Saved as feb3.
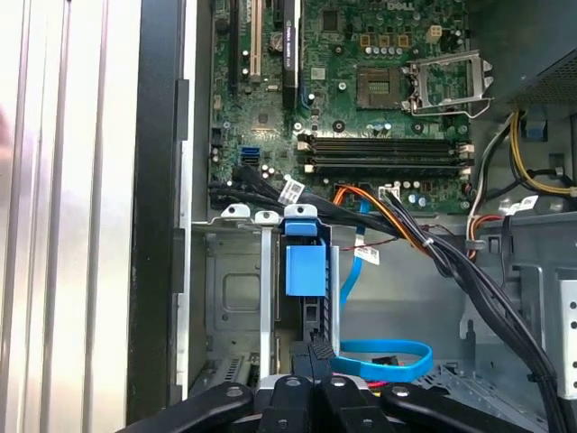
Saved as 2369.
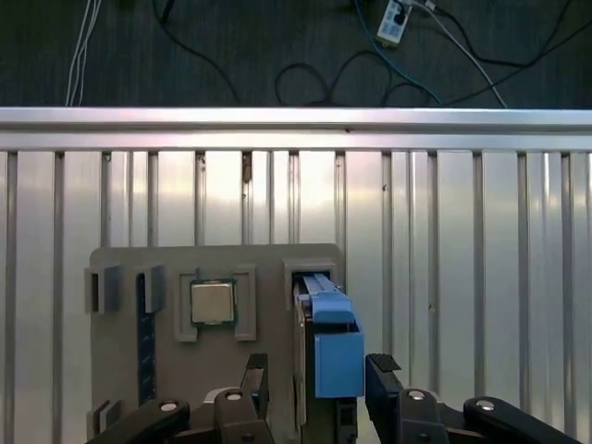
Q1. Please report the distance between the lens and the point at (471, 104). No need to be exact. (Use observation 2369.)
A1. About 46 inches.

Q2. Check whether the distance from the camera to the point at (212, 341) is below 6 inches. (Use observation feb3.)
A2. no

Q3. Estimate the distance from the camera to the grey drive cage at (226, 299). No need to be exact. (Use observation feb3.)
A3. About 13 inches from the camera.

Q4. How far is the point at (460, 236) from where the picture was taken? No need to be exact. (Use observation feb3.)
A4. Somewhere near 13 inches.

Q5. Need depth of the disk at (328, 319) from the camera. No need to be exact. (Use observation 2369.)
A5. 6 inches from the camera.

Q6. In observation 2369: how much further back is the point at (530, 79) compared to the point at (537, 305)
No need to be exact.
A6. The point at (530, 79) is 34 inches farther back.

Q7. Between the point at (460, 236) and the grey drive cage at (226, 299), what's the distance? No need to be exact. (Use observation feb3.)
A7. approx 9 inches

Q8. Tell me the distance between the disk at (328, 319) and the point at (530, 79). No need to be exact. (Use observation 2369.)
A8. 55 inches

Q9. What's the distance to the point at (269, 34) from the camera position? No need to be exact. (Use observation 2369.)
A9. Approximately 46 inches.

